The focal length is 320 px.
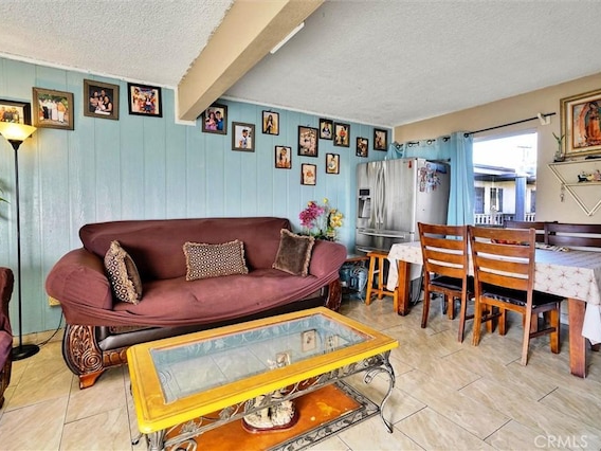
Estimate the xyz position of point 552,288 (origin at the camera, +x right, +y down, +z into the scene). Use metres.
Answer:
(1.59, 0.40, 2.08)

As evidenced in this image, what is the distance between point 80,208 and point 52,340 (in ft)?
3.47

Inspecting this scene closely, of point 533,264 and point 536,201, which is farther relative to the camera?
point 536,201

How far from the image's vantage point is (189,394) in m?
1.14

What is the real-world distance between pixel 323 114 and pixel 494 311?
277cm

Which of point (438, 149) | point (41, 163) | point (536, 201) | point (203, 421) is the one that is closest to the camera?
point (203, 421)

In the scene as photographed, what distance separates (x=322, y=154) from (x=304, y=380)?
9.93 ft

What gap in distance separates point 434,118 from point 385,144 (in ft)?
2.32

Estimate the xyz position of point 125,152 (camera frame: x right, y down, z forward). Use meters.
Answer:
(-1.54, -0.63, 2.75)

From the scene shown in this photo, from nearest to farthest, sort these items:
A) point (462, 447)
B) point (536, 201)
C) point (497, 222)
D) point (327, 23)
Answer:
point (462, 447), point (327, 23), point (536, 201), point (497, 222)

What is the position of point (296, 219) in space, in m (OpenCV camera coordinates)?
(-0.05, -0.07, 3.78)

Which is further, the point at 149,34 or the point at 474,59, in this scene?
the point at 474,59

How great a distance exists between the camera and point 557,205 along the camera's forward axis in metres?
3.12

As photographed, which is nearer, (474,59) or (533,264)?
(533,264)

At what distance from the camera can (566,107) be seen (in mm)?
3018

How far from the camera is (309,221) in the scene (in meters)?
3.72

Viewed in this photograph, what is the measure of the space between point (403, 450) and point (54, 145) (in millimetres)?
3083

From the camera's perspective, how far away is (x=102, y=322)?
6.05ft

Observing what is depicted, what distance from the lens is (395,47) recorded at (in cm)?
228

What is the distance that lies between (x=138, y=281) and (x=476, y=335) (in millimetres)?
2463

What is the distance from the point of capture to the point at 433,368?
211cm

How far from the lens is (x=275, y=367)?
54.2 inches

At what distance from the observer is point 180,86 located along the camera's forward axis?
113 inches
